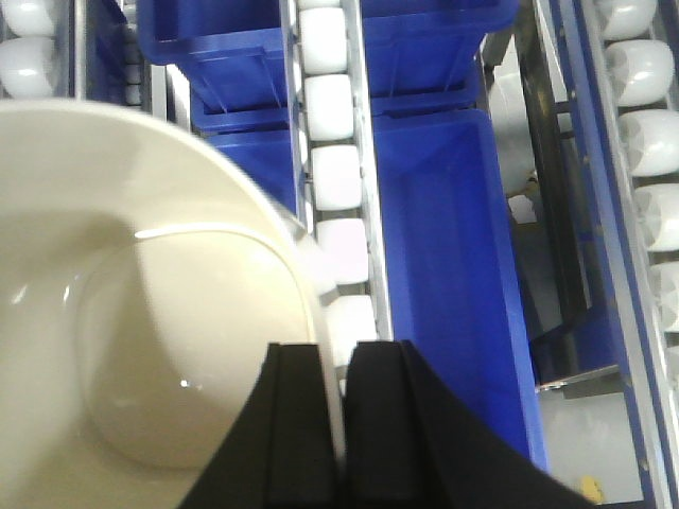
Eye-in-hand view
estimated depth of the spot at (183, 431):
175 mm
camera-to-spot at (626, 323) distance:
241 mm
camera proximity the spot at (448, 493) vs the spot at (277, 368):
the spot at (448, 493)
farther from viewpoint the spot at (124, 375) vs the spot at (191, 139):
the spot at (124, 375)
measured depth of the spot at (240, 453):
76 mm
range the spot at (191, 139) to the spot at (183, 431):
101 mm
